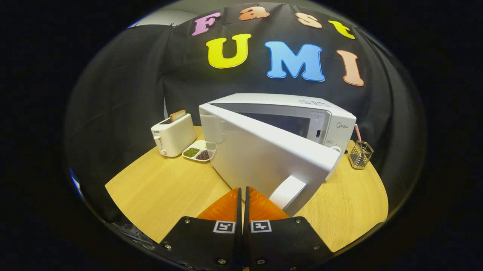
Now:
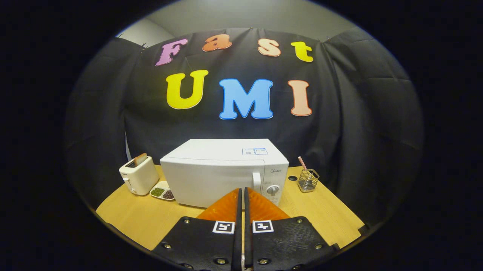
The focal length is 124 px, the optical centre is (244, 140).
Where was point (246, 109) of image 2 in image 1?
[296, 70]
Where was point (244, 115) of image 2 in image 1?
[294, 75]
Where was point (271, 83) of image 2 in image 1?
[320, 49]
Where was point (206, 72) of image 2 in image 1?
[248, 35]
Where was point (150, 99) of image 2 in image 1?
[190, 63]
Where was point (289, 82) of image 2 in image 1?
[338, 51]
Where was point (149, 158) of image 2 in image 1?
[188, 115]
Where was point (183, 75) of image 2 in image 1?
[224, 39]
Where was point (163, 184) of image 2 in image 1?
[200, 144]
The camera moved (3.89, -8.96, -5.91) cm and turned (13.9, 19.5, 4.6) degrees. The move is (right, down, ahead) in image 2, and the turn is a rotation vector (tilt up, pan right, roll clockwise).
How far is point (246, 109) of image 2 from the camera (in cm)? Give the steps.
Same point in image 1: (296, 70)
Lens distortion: too large to triangulate
Estimated depth: about 75.0 cm
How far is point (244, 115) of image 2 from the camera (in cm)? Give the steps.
Same point in image 1: (294, 75)
Lens distortion: too large to triangulate
Estimated depth: about 75.8 cm
